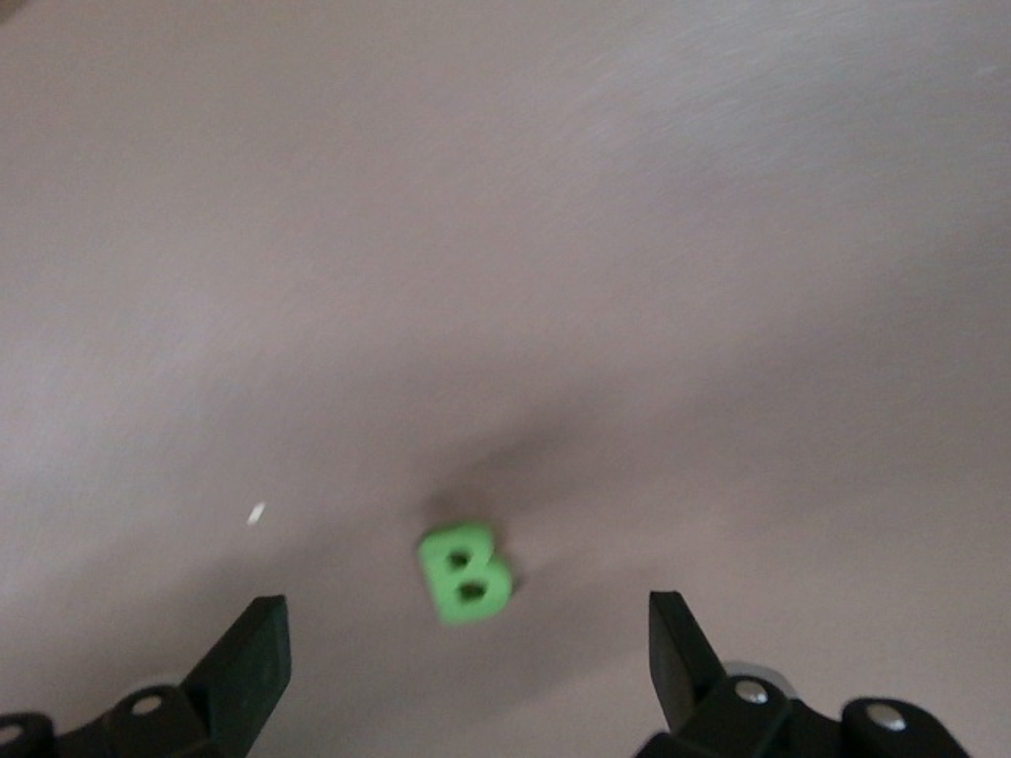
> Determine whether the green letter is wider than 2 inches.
No.
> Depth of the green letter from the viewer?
8 inches.
